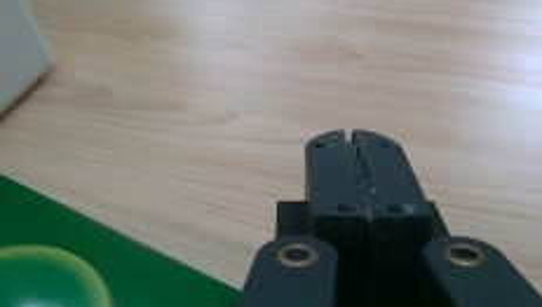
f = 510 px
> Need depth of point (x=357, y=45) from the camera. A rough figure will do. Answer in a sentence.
It's roughly 11 inches from the lens.
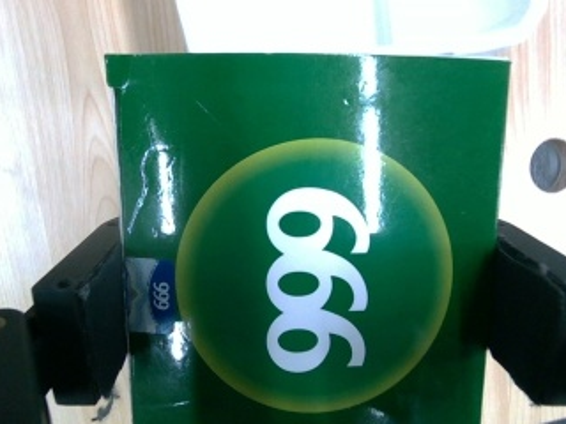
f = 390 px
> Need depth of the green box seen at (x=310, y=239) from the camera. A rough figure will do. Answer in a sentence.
It's roughly 3 inches from the lens.
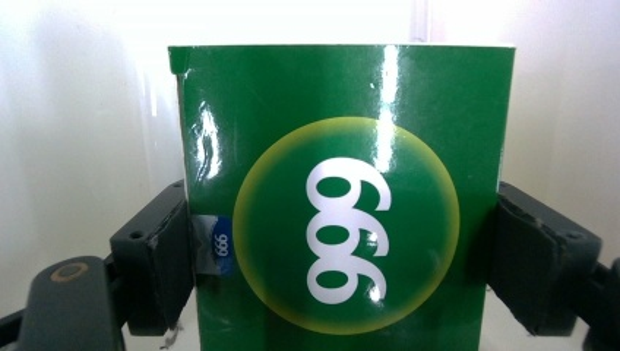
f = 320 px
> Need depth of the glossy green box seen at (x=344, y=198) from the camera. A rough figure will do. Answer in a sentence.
It's roughly 3 inches from the lens.
